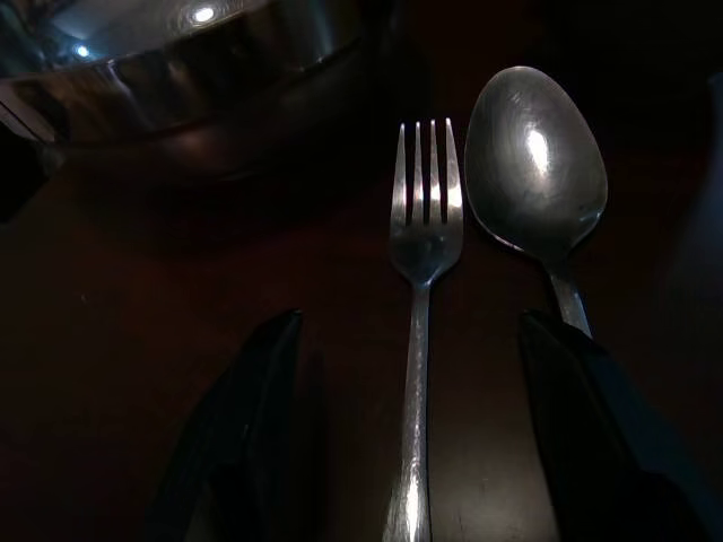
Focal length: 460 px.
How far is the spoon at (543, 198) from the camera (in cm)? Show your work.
True size ≈ 3.8 cm
Opposite edges: (467, 190), (604, 206)
Apparent size = √((604 - 467)² + (206 - 190)²) = 138 px
Depth = focal length × true size / apparent size = 460 × 3.8 / 138 = 12.7 cm
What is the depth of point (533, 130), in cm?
12.7
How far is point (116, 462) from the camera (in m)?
0.114
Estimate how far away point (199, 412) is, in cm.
7.7
